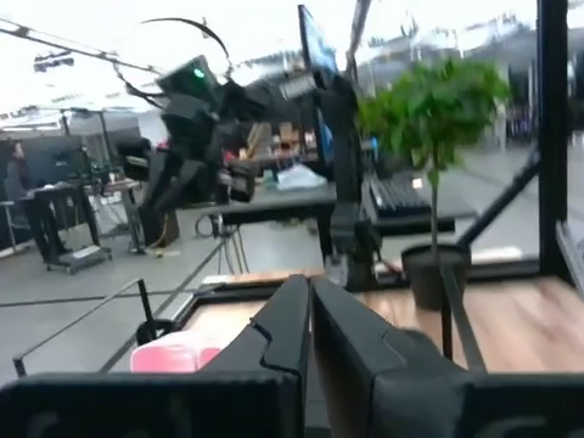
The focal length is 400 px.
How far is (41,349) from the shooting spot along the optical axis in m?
2.302

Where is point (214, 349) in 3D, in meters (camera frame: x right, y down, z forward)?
(-0.101, 0.171, 0.508)

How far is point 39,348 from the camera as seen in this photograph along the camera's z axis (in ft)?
7.612

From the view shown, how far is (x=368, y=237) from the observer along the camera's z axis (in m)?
0.789

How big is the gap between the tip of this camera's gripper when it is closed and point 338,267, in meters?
0.722

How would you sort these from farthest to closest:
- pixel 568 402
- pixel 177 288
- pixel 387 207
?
pixel 177 288, pixel 387 207, pixel 568 402

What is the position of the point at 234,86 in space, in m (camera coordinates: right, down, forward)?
(-0.081, -0.183, 0.545)

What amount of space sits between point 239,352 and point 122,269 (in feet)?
11.837

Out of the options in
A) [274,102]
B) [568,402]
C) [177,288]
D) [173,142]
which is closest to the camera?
[568,402]

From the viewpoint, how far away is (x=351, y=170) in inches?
29.39

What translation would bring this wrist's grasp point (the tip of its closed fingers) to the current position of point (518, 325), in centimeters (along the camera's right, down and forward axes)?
(31.6, 13.1, 45.9)

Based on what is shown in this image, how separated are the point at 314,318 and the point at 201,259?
10.718 ft

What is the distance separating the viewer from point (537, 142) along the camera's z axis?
0.723 meters

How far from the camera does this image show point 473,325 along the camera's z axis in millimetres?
583

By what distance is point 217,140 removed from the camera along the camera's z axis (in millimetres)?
466

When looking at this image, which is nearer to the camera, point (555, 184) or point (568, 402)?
point (568, 402)

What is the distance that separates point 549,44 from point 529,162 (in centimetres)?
19.9

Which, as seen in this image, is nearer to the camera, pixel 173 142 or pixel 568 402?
pixel 568 402

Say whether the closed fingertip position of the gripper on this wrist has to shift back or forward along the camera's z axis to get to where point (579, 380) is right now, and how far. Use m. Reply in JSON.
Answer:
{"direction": "back", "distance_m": 0.073}

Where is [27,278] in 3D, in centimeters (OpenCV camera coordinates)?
(-247.3, 55.1, 352.6)

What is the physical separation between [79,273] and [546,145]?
3659mm

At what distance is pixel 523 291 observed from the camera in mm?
648

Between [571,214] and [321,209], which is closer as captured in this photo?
[571,214]

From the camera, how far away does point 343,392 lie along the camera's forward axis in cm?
7.3

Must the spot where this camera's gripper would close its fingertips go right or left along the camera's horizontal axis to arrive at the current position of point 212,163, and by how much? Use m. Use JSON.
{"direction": "left", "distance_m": 0.101}

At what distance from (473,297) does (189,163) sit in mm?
499

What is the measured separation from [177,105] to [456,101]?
1.361ft
